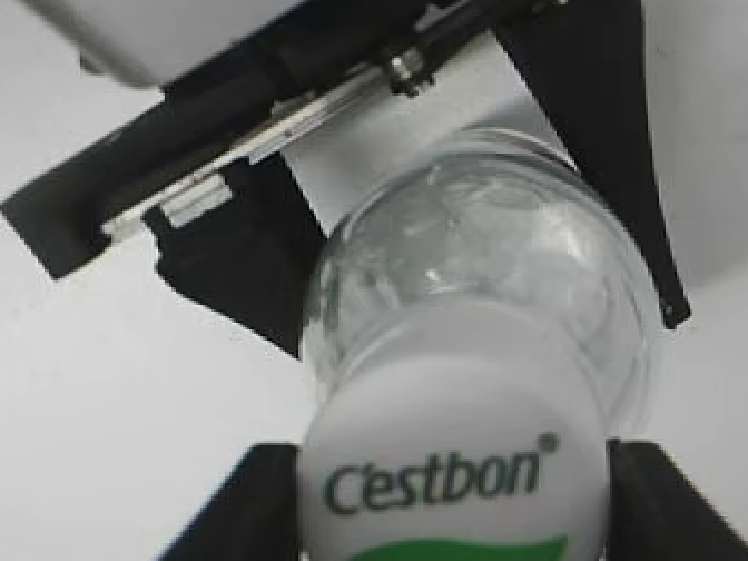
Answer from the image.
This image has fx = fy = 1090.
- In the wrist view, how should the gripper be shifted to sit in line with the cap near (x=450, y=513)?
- left by 0.1 cm / up by 1.4 cm
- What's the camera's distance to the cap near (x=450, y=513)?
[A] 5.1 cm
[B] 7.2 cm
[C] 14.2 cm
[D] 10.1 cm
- [D]
